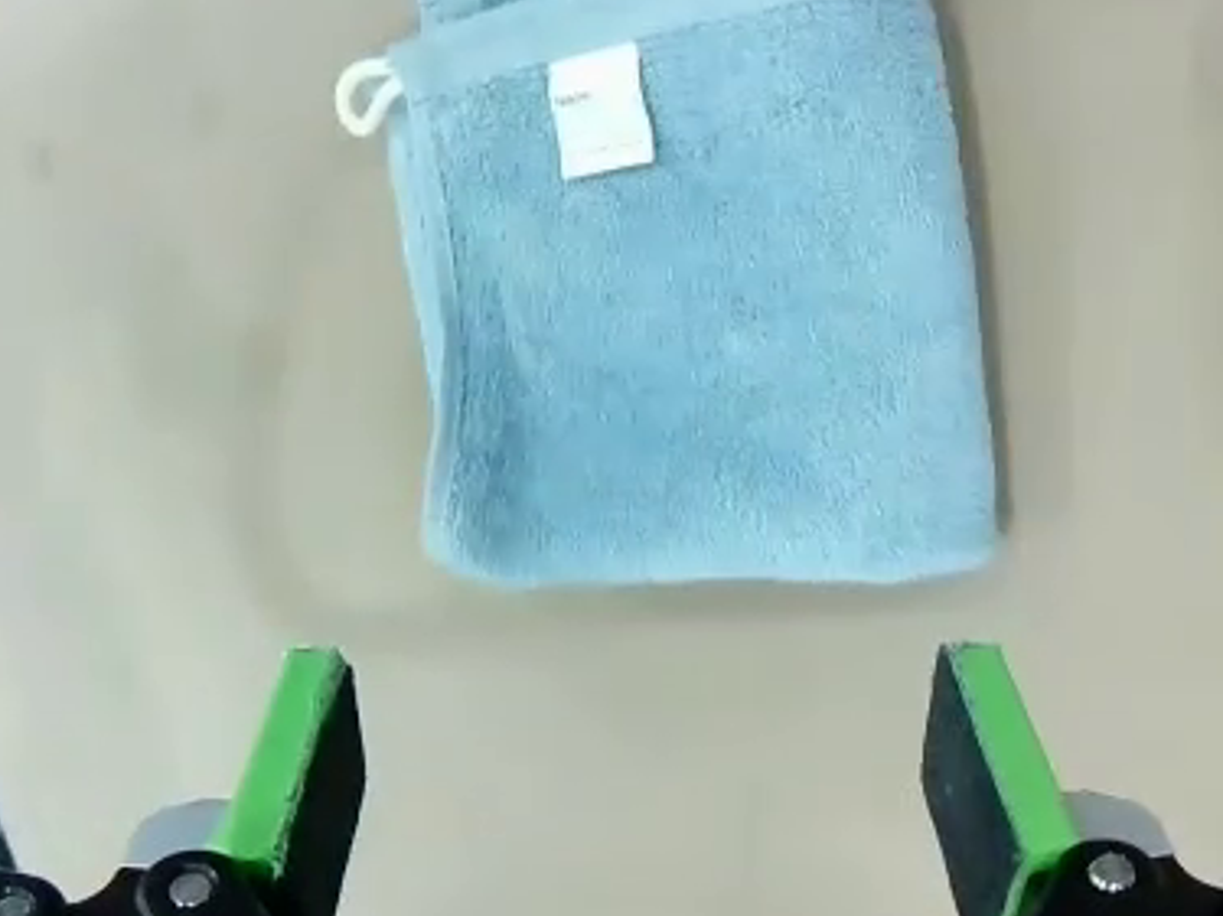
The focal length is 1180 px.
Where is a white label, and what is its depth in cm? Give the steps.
Pixel: (598, 102)
Opposite edges: (589, 52), (610, 171)
Size in pixels = √((610 - 589)² + (171 - 52)²) = 121 px
Actual size ≈ 3.5 cm
Depth = focal length × actual size / size in pixels = 1180 × 3.5 / 121 = 34.1 cm
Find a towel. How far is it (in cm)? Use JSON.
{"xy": [670, 148], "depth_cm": 32.0}
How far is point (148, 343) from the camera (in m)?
0.474
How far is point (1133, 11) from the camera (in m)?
0.259
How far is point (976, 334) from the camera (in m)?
0.293
